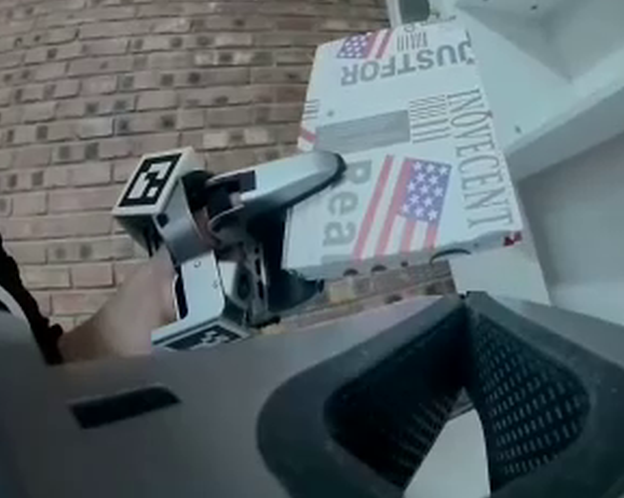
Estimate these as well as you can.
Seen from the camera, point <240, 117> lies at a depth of 84.8 cm.
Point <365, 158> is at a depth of 24.6 cm.
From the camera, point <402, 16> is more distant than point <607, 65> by 34.0 cm.
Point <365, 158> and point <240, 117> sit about 69.5 cm from each other.
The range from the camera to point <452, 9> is 44.7 cm.
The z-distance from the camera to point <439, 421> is 10.4 cm.
